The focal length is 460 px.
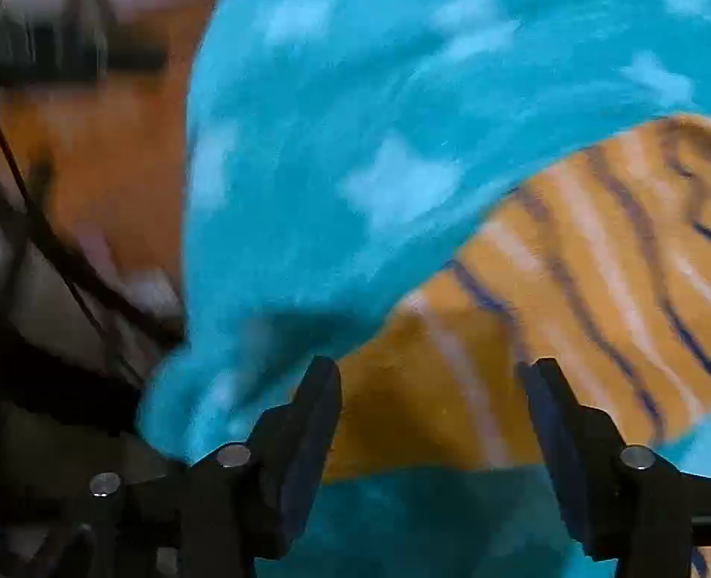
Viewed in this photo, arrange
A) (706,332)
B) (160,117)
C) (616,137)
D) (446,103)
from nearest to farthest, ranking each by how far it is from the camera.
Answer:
(706,332) < (616,137) < (446,103) < (160,117)

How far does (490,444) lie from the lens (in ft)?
0.500

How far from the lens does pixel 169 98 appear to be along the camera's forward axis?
1.314 m

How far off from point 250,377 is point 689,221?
0.198m

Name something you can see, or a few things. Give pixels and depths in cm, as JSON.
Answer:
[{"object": "yellow sweater", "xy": [703, 256], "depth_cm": 15.5}]

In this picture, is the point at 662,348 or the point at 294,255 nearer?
the point at 662,348

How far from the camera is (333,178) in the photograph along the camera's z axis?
0.202 m

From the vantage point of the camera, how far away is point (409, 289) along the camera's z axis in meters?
0.177

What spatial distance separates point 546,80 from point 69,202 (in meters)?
1.442

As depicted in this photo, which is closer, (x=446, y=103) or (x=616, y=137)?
(x=616, y=137)

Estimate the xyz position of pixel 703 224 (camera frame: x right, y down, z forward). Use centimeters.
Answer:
(15.6, -2.6, 16.0)

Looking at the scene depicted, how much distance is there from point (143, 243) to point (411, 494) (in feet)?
3.783

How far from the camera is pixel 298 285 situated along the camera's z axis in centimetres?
18.2

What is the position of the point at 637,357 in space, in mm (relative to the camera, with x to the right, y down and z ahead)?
(105, 28, 148)

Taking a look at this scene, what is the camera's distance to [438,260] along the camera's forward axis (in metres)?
0.180

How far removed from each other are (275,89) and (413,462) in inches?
7.61

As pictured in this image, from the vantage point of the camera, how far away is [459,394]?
0.160m

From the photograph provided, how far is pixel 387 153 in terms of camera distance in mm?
204
